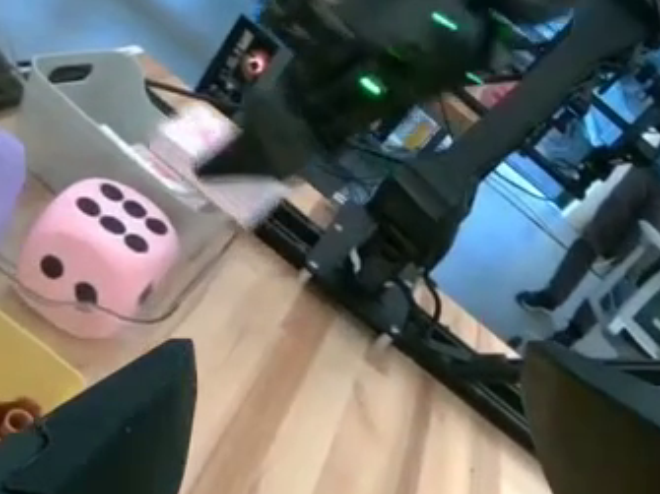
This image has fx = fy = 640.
- How far forward, along the gripper's axis, is the pink die at 99,252 from the tips of the jaws? Report lengths in metres.
- approx. 0.272 meters
- How much do the fingers need to go left or right to get in line with the pink die at 99,252? Report lengths in metres.
- 0.141 meters left
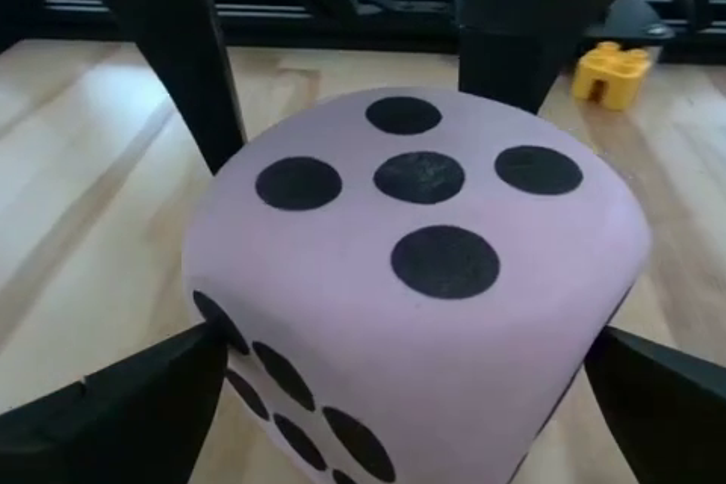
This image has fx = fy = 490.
- How far forward, along the gripper's axis, is the small yellow block at 613,68 from the tips of the jaws? Report lengths in metres.
- approx. 0.190 meters
- How much do the fingers need to go left or right to get in line with the small yellow block at 613,68? Report lengths in metres.
- 0.124 meters right
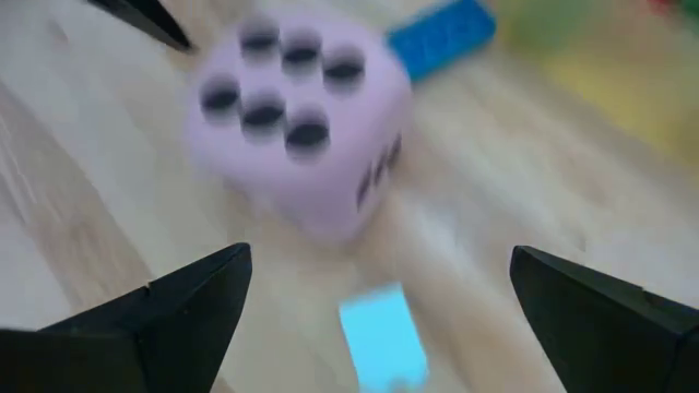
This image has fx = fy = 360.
- How far forward, along the gripper's axis, is the small pale blue block at 387,350 from the tips of the jaws? Report lengths in metres.
- approx. 0.032 meters
- How much do the fingers need to go left or right to get in line with the small pale blue block at 387,350? Report lengths in metres.
- 0.006 meters right
